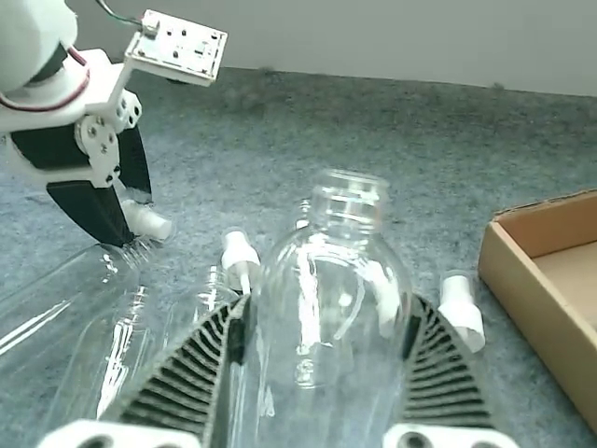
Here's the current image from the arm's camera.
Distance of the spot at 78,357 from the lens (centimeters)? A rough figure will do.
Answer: Looks like 23 cm.
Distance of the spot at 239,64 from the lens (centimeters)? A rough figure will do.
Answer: Looks like 49 cm.
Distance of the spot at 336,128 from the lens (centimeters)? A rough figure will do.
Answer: Looks like 38 cm.
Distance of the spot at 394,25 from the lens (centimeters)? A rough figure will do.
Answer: Looks like 40 cm.
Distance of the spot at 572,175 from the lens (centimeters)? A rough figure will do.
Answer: Looks like 30 cm.
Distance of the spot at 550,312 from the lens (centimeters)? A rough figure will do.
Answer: Looks like 19 cm.
